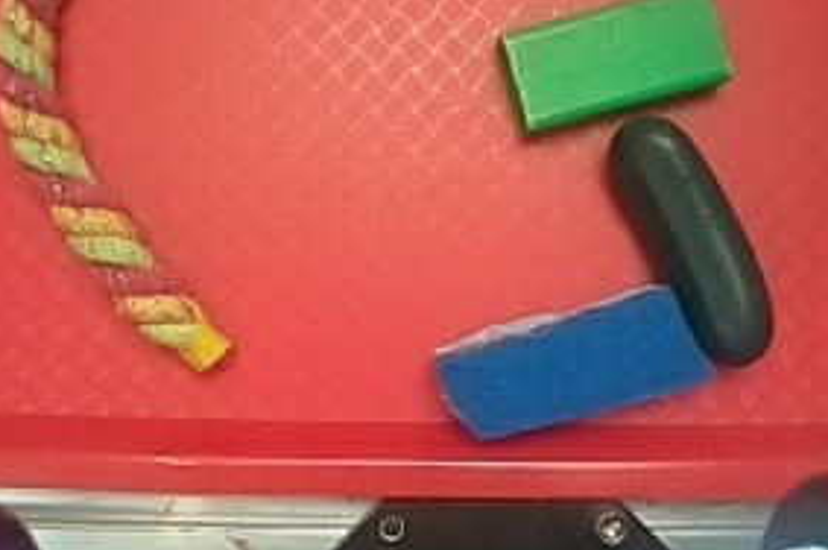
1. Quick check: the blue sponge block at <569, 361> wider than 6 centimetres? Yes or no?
no
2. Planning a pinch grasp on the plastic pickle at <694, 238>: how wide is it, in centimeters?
2.4
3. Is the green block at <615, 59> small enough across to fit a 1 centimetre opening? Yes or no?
no
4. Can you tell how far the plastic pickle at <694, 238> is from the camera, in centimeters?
25.2
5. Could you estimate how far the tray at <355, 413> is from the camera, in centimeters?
27.7
